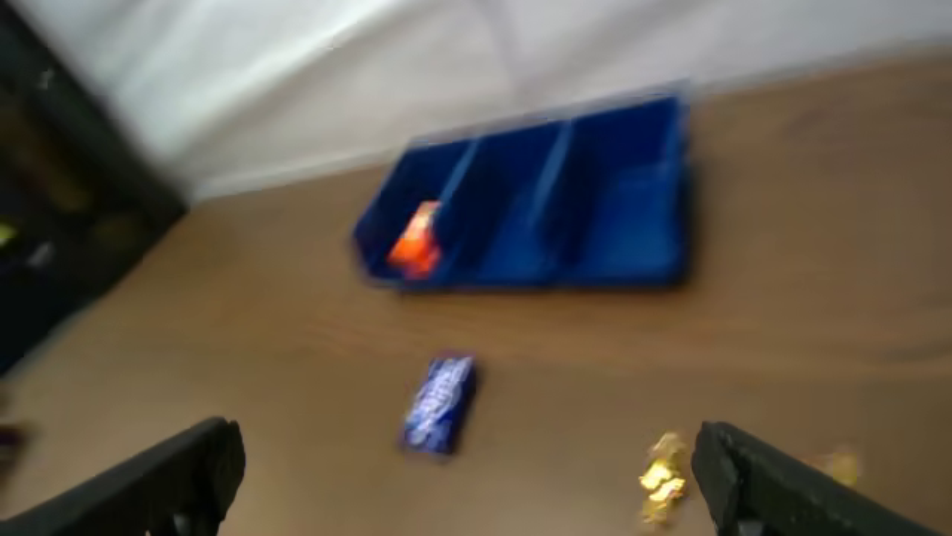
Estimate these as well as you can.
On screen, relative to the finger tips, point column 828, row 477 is lower.
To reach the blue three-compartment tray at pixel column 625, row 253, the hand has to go right.
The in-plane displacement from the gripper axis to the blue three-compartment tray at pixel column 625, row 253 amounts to 12.3 cm to the right and 10.8 cm down.
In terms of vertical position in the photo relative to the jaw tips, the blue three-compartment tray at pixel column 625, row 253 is further up.
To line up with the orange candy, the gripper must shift left.
